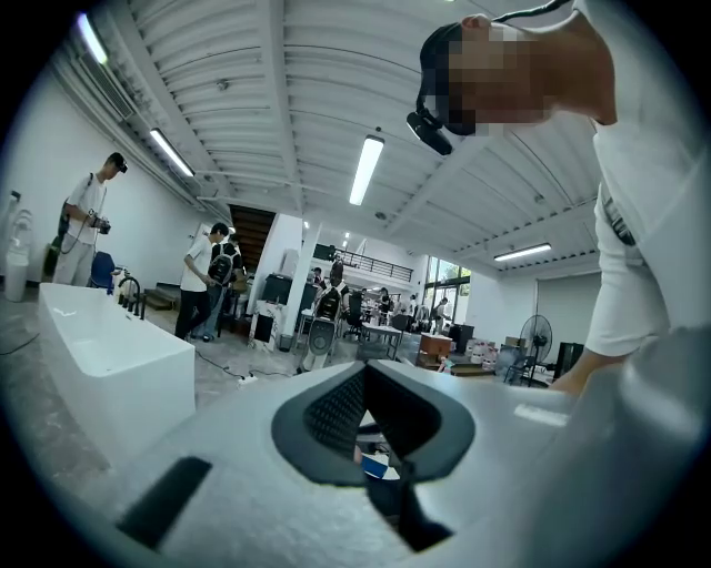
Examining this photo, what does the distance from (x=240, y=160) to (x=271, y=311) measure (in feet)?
8.770

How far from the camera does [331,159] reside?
2.009 metres

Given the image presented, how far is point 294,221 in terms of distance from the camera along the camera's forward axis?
13.876 ft

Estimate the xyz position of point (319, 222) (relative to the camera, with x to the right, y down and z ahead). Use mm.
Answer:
(-801, -1275, 3350)

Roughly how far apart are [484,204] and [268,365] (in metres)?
3.977

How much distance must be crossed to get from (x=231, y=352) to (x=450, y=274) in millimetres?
5487

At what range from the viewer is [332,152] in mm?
1890

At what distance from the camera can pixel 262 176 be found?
235.7cm

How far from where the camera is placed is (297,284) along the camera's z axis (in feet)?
10.245

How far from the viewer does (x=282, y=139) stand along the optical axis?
155.2 centimetres

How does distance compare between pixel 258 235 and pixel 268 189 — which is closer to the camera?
pixel 268 189

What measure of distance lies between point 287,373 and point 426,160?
10.798 feet

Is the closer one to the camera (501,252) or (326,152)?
(326,152)

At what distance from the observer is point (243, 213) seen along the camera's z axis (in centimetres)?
355.1

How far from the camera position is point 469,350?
3960 mm

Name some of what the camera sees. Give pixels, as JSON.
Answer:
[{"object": "white tub", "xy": [106, 361]}]

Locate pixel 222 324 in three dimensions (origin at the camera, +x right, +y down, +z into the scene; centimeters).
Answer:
(-266.7, 82.4, 274.2)

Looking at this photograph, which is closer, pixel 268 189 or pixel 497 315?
pixel 268 189
